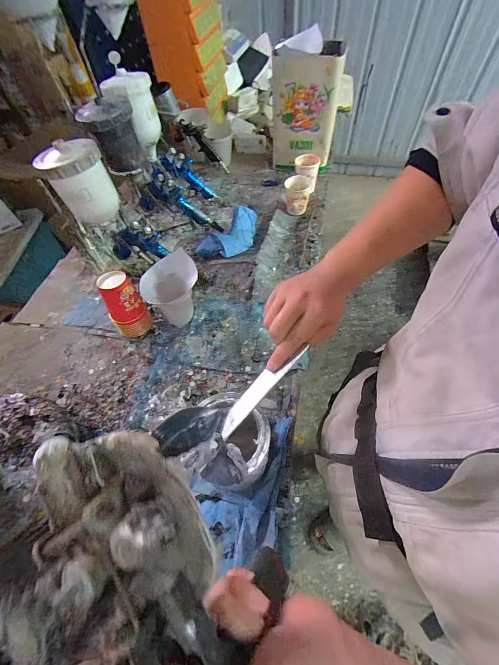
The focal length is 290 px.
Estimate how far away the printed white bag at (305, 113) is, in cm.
85.1
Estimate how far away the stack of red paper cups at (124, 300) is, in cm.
57.4
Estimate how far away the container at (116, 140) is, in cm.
58.7
